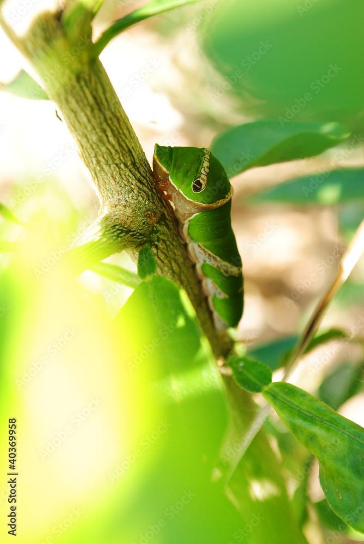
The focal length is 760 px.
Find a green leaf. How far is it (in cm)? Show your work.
Pixel: (274, 142)
Opposite edges: (212, 151), (349, 133)
Apparent span = √((349 - 212)² + (151 - 133)²) = 138 px
Physical span ≈ 3.4 cm
Distance from the camera = focal length × physical span / apparent span = 760 × 3.4 / 138 = 18.7 cm
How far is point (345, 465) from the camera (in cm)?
13.7
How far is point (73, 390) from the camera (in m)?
0.117
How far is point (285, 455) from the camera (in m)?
0.203
